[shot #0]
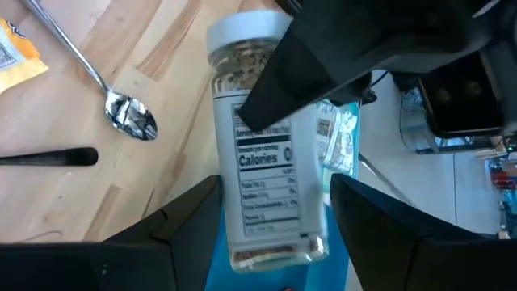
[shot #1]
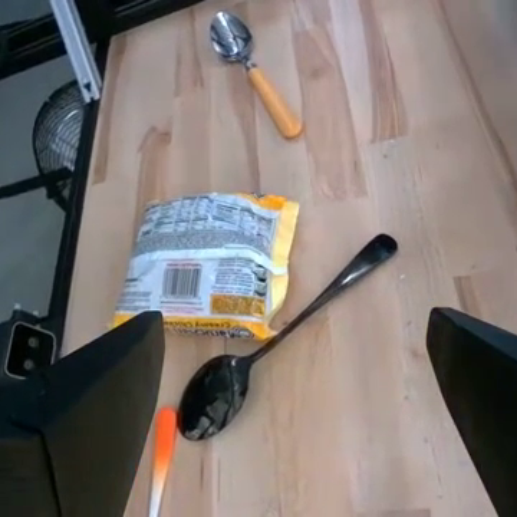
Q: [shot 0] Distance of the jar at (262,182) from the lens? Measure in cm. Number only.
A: 10.7
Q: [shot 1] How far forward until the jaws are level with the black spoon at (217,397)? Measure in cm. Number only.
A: 17.0
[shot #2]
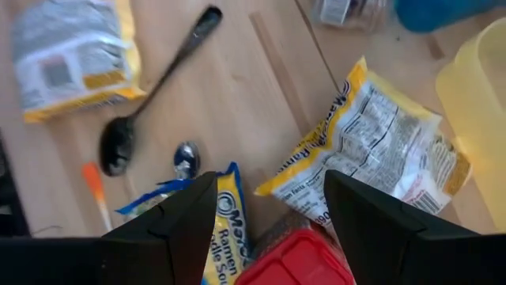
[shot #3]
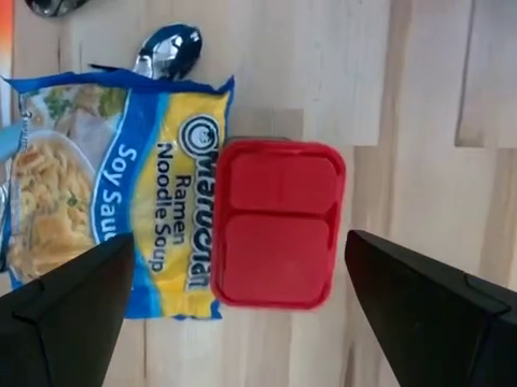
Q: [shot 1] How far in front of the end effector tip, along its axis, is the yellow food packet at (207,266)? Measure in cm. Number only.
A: 21.4
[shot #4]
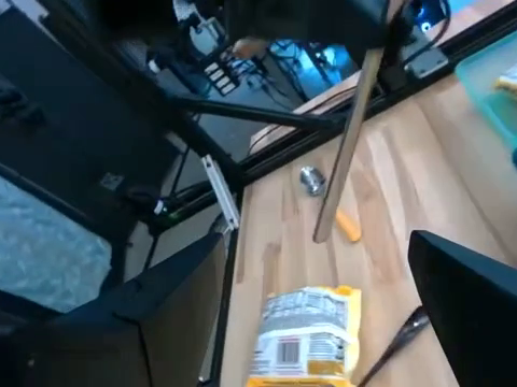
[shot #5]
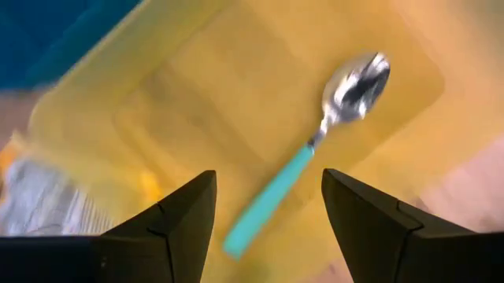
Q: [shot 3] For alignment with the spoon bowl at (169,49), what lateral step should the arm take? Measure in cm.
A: 3.6 to the left
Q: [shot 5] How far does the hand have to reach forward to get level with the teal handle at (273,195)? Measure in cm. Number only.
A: 8.4
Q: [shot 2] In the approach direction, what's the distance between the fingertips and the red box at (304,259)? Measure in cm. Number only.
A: 2.1
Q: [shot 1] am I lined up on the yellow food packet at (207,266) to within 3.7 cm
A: no
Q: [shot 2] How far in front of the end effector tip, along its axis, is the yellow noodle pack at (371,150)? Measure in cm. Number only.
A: 5.9
